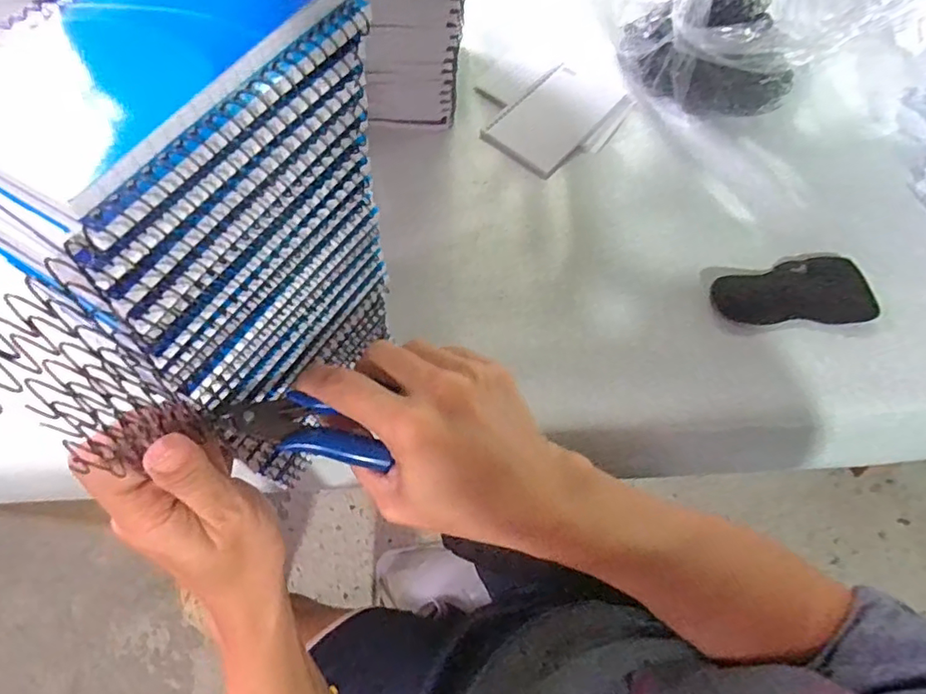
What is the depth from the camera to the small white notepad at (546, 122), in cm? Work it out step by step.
Opposite edges: (510, 157), (608, 83)
Actual size across the view ≈ 12.1 cm
Size in the image = √((608 − 510)² + (157 − 83)²) = 123 px
Focal length ≈ 560 px
Distance = focal length × actual size ÷ size in the image = 560 × 12.1 ÷ 123 = 55.1 cm
